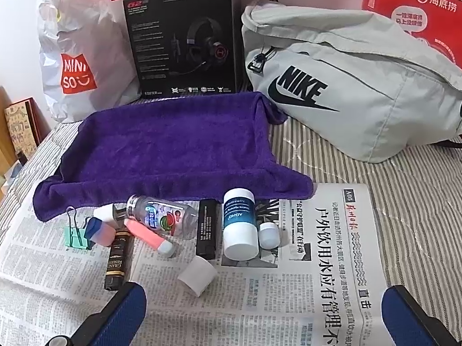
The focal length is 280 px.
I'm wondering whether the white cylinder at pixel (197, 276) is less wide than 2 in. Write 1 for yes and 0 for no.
1
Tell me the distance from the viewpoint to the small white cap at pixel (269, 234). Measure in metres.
0.295 m
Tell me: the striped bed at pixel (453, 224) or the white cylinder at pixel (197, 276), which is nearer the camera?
the white cylinder
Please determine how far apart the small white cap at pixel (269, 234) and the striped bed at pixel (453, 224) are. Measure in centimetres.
25.9 cm
